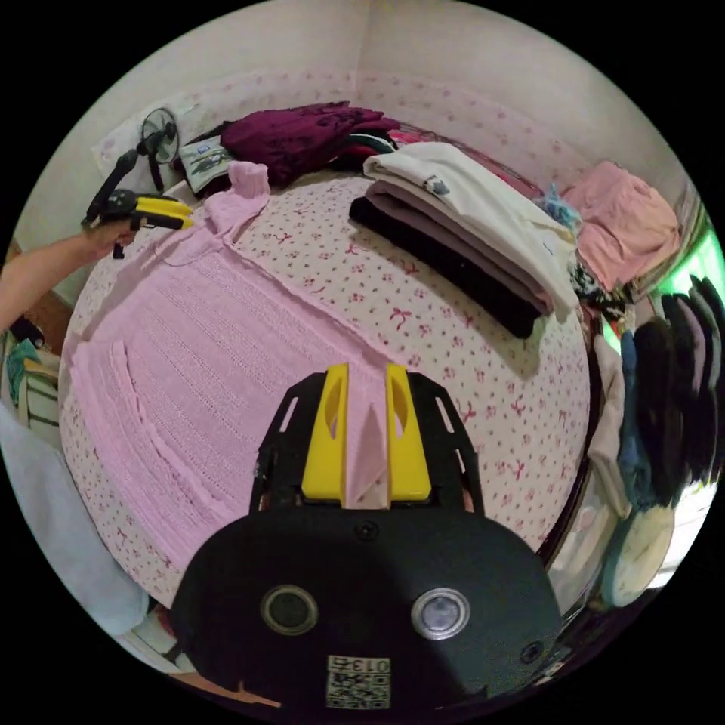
Query: Not the pixel distance, the real one: how far is the surface at column 277, row 374 from the surface at column 270, row 359? [meters] Return JSON.
Result: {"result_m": 0.021}
Query: Of the surface at column 228, row 392 and the surface at column 309, row 308, which is a longer way from the camera? Return JSON.
Result: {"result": "surface at column 309, row 308"}
Query: what depth is the surface at column 511, row 408 at
[meters] Return JSON.
Result: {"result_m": 0.268}
